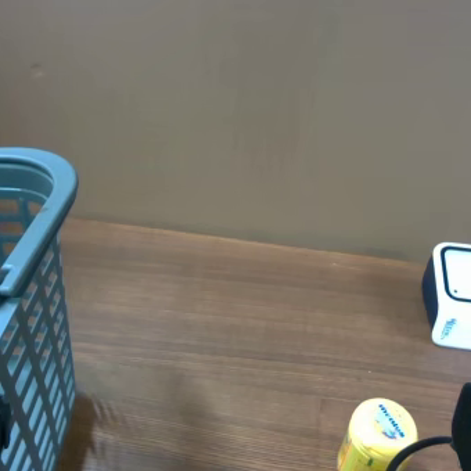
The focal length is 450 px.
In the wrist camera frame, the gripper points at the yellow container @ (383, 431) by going down.
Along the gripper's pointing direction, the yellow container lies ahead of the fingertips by 20.7 cm.
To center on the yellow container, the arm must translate right.
